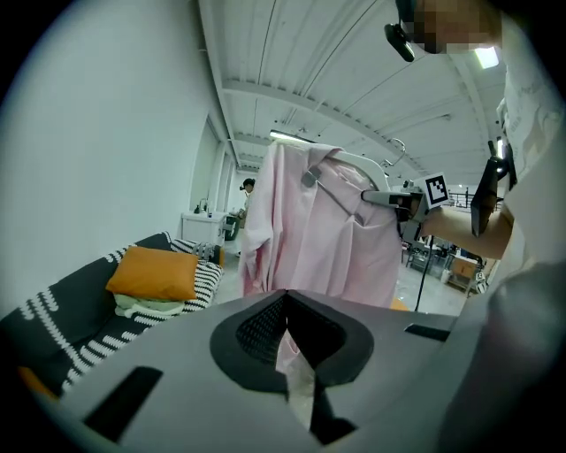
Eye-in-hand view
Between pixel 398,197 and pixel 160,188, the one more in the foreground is pixel 398,197.
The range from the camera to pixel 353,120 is 206 cm.
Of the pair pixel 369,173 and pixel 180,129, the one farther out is pixel 180,129.
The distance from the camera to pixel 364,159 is 27 cm.
